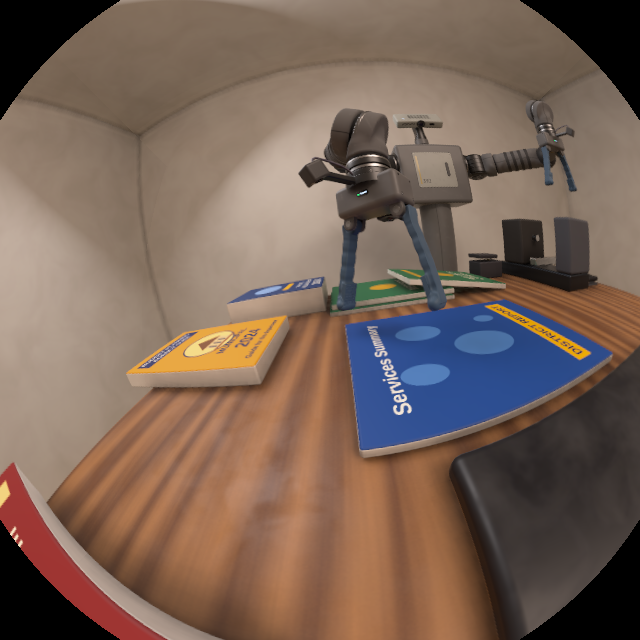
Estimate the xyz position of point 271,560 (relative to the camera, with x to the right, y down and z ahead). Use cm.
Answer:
(-2.6, 12.9, 7.1)

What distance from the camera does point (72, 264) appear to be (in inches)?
32.55

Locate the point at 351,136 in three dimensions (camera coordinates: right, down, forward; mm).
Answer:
(41, -242, 229)

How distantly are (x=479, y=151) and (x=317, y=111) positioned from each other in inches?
53.62

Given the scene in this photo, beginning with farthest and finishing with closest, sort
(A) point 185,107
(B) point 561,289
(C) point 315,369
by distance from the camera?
(A) point 185,107, (B) point 561,289, (C) point 315,369

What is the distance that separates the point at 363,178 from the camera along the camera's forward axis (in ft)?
0.77

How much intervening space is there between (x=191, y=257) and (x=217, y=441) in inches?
72.86

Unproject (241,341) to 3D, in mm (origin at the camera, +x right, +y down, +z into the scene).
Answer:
(-122, 33, 337)

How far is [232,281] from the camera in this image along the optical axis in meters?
1.67

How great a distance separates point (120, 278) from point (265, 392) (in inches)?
75.12

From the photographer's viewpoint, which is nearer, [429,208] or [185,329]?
[429,208]

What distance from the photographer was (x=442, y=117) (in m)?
1.13

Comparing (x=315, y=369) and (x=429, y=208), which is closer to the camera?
(x=315, y=369)

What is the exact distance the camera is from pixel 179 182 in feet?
4.65

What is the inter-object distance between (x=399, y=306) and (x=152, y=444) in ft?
1.54

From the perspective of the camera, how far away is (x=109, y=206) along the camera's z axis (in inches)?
43.44

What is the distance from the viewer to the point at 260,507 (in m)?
0.11

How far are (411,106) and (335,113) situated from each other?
0.63m

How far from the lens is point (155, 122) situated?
116.1 cm

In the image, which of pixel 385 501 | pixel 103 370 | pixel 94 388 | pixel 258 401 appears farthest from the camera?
pixel 103 370

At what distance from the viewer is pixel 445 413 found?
5.68 inches

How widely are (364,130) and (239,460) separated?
0.38 m
